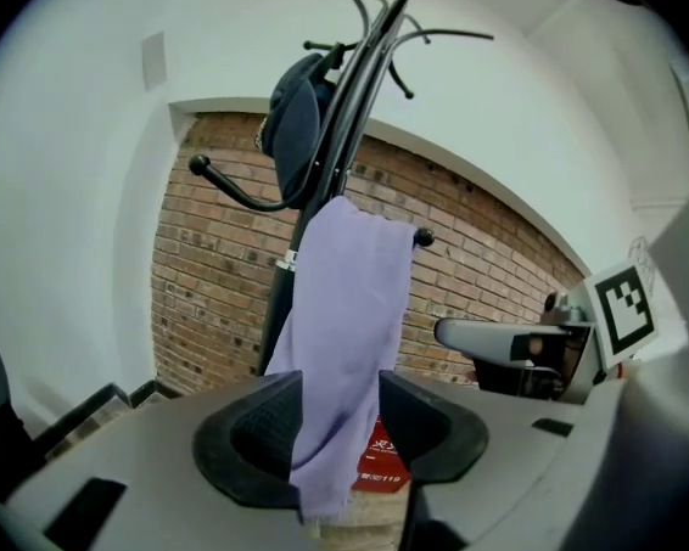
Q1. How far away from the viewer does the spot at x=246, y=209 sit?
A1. 0.588 m.

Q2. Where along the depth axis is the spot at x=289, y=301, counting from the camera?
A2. 0.208 m.

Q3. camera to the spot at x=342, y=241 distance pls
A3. 0.173 m.

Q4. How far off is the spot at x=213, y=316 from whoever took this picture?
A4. 0.620 m.

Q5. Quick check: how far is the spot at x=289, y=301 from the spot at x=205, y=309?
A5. 0.643 m.

